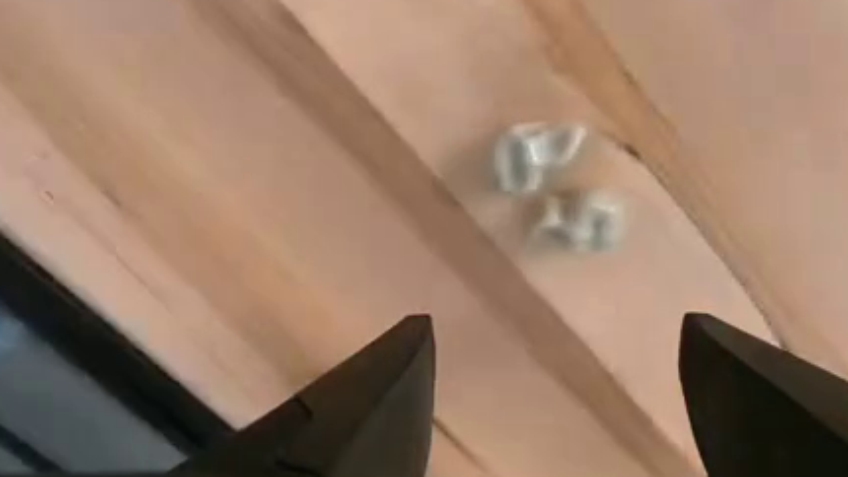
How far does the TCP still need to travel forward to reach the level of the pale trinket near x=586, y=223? About 1.1 inches
